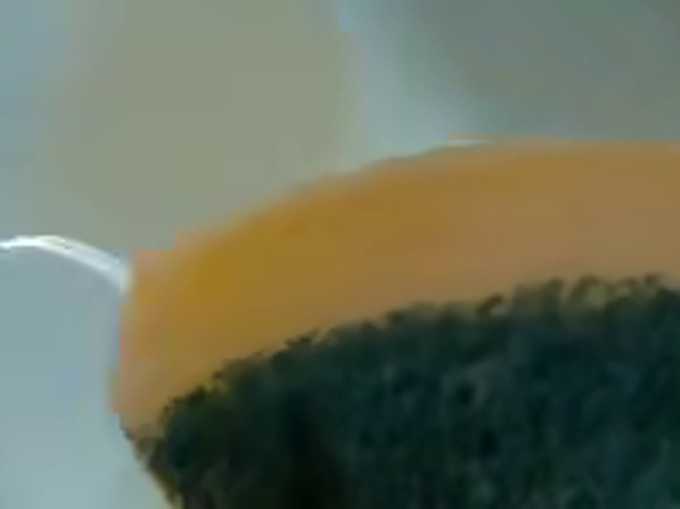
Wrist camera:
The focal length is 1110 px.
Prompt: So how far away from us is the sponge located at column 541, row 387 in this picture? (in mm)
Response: 74 millimetres

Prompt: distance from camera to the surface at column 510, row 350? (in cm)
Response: 7.5 centimetres

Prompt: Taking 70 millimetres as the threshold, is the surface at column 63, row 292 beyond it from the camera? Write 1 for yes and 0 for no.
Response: 1

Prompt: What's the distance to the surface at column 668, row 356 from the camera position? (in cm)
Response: 7.5 centimetres

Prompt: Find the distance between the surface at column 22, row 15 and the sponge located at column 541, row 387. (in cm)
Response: 7.0 centimetres

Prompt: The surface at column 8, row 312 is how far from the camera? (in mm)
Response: 128 millimetres

